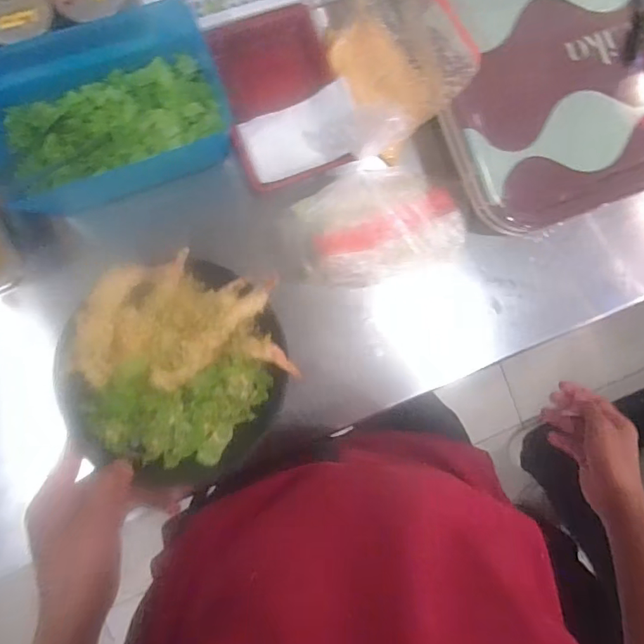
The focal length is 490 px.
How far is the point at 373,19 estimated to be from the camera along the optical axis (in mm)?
486

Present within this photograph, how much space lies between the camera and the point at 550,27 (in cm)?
49.9

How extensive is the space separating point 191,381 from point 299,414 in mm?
149

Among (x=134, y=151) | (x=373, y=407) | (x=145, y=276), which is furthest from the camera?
(x=373, y=407)

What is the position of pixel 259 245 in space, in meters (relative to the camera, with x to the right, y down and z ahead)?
(-0.067, -0.085, 0.534)

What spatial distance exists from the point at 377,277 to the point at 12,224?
37.7 centimetres

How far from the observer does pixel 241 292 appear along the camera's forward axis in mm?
428

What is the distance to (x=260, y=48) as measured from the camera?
0.523 meters

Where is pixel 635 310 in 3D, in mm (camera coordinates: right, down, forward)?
(968, -38, 1490)

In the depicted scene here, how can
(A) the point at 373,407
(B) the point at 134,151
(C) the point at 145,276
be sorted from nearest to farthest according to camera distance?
(C) the point at 145,276
(B) the point at 134,151
(A) the point at 373,407

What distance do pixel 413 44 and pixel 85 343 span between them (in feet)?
1.361

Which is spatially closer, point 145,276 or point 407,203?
point 145,276

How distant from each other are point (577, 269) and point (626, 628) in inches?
14.01

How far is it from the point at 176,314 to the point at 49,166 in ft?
0.618

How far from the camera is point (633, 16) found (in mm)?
491

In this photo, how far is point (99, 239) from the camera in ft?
1.827

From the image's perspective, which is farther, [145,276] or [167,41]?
[167,41]

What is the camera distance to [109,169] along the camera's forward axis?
0.479 m

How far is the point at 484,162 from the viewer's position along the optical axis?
1.575 ft

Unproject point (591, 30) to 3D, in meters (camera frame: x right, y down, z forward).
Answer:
(0.290, -0.315, 0.499)

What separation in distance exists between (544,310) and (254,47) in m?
0.449

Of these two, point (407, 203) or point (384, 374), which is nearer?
point (407, 203)

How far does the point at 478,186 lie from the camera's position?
49.0 cm
